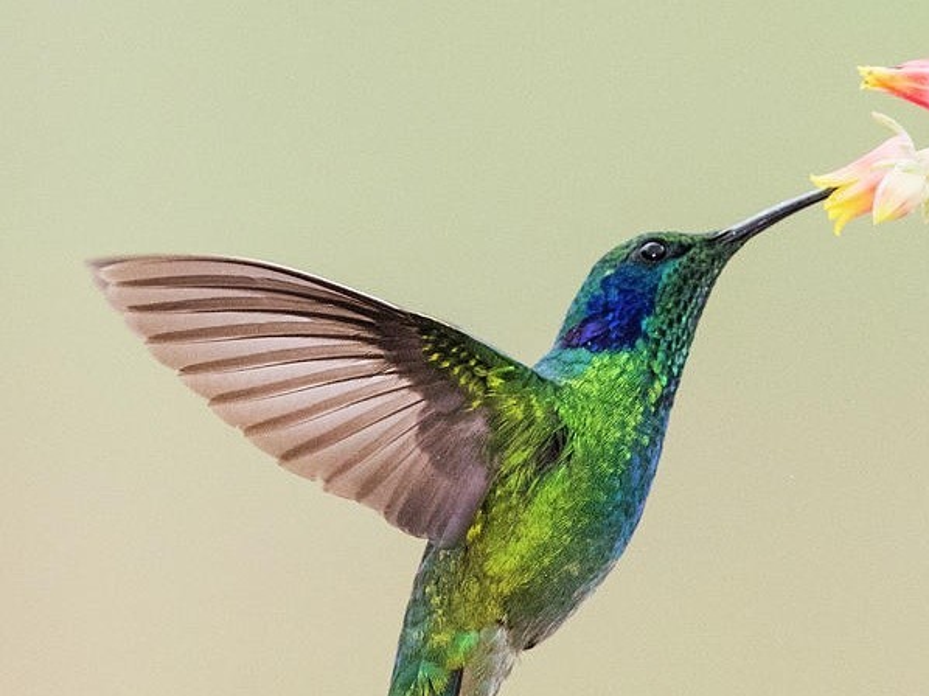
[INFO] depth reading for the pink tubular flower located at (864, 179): 10.4 in
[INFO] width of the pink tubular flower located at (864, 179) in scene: 0.3 in
